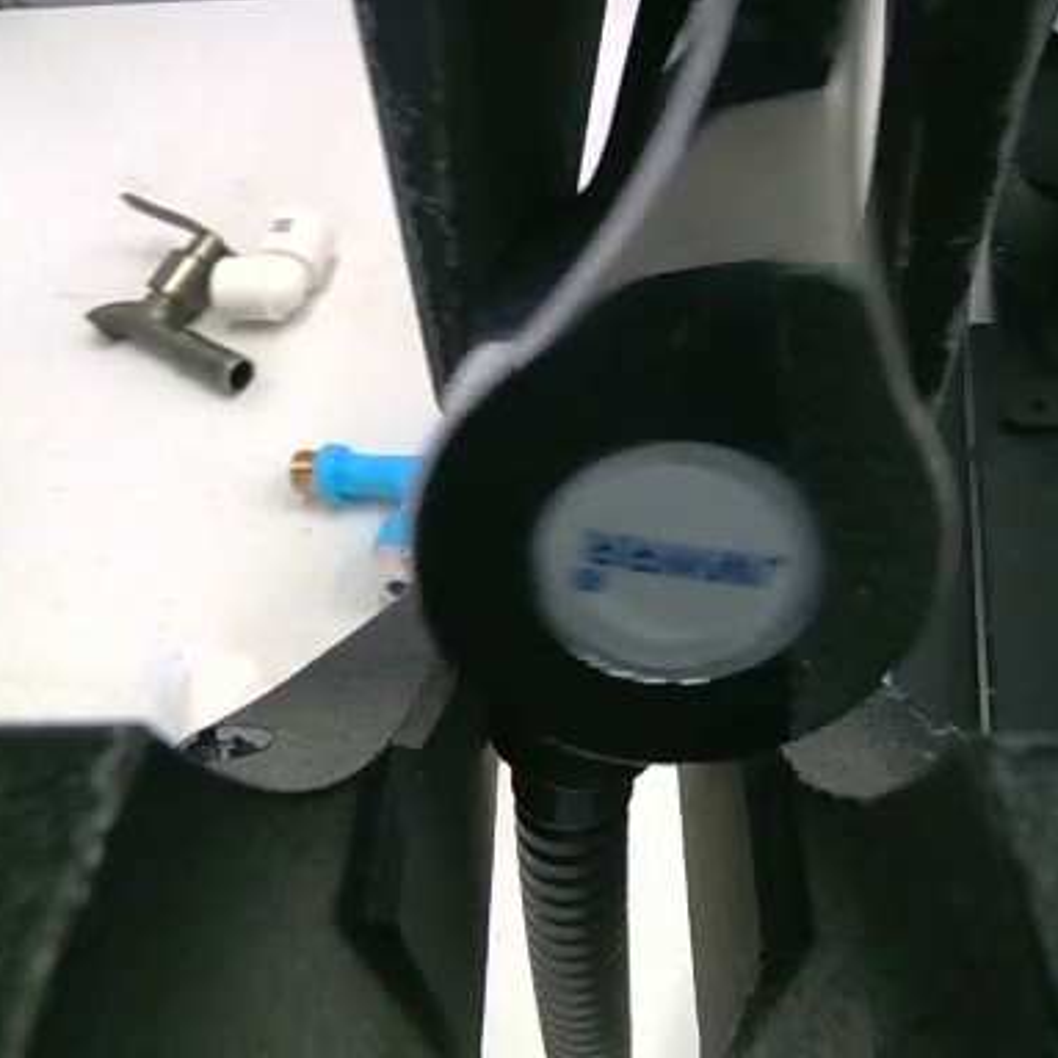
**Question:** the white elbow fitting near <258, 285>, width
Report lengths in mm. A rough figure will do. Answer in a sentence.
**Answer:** The white elbow fitting near <258, 285> is approximately 37 mm in width.

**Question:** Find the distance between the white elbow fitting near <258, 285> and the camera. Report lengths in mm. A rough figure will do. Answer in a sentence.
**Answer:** Along the camera's viewing axis, the white elbow fitting near <258, 285> is 555 mm out.

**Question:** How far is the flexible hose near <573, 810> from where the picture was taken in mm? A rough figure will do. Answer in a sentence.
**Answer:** By my estimate, the flexible hose near <573, 810> is 94 mm from the camera.

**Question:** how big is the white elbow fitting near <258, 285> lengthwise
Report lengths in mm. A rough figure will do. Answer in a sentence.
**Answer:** Lengthwise, the white elbow fitting near <258, 285> comes in at around 70 mm.

